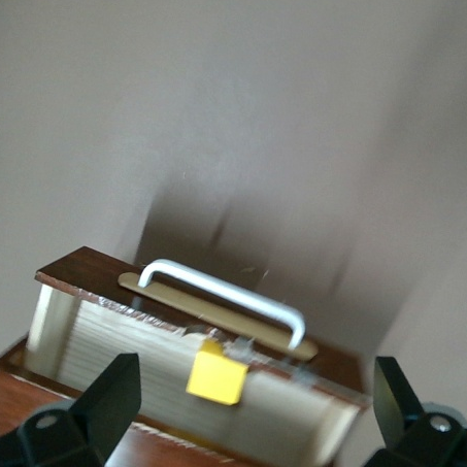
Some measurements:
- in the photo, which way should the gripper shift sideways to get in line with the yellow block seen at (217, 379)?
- Left
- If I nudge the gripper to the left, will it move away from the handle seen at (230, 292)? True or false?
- False
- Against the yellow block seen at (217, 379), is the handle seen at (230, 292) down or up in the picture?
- Up
